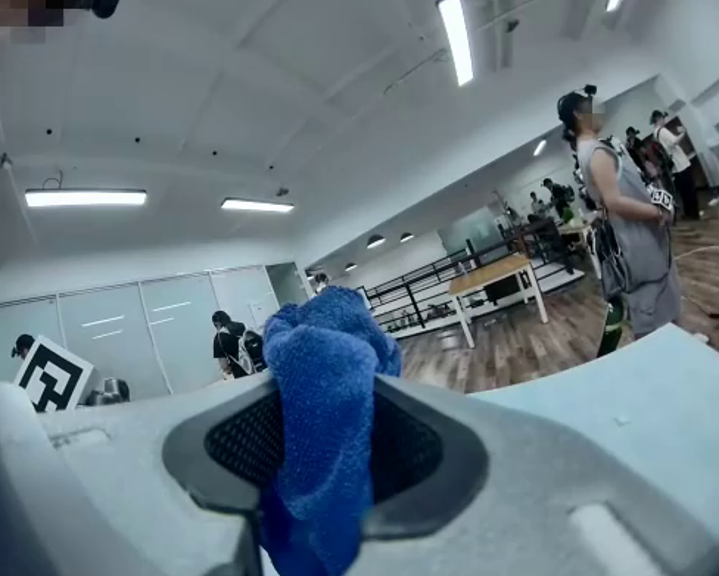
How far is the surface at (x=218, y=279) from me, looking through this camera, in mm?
3068 millimetres
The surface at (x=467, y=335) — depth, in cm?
256.2 centimetres
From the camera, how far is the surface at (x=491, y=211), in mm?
5833 millimetres
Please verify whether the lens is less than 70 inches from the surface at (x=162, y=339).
no
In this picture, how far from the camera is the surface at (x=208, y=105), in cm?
161.5 centimetres
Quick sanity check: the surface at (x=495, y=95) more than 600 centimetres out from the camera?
no
